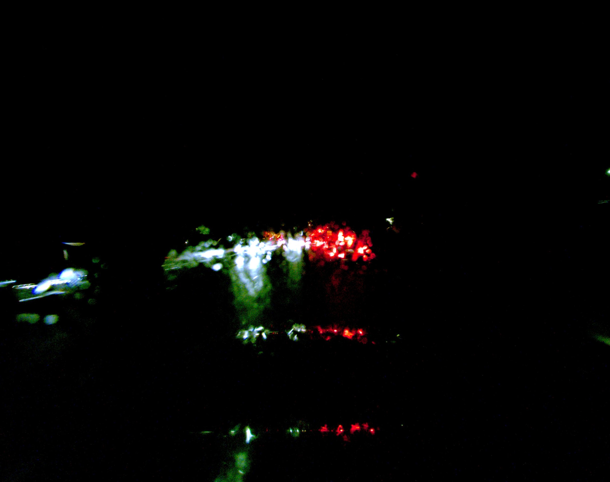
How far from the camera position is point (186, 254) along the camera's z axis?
1553cm

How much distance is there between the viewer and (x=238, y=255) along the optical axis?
23482 millimetres

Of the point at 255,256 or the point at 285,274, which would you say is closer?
the point at 285,274

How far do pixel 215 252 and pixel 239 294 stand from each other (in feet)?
48.9

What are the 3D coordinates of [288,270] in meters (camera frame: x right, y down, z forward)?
(-1.10, 1.60, 11.92)

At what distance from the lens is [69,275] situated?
18.4ft

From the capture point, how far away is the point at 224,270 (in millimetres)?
11802

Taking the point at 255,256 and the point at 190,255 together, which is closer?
the point at 190,255

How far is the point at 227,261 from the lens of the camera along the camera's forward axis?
17.4 meters

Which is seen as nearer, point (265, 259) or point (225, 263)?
point (225, 263)

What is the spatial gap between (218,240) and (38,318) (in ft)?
227

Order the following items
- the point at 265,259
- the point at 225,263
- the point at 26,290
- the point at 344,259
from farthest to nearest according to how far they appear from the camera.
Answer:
the point at 265,259 → the point at 225,263 → the point at 344,259 → the point at 26,290

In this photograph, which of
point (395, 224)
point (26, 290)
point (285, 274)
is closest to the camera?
point (26, 290)

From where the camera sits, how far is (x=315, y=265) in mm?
14175

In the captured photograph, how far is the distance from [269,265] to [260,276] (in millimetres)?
4287

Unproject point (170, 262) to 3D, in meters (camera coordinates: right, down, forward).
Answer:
(-5.59, 0.91, 9.21)

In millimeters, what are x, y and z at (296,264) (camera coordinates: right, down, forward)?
(-805, 1615, 14828)

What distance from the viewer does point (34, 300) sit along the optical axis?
5301 millimetres

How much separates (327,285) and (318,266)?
5494 mm

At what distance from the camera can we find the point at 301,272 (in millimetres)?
11019

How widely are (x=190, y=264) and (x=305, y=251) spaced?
1282 inches

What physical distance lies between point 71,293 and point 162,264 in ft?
9.86

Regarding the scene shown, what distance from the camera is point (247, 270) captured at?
12.3 metres
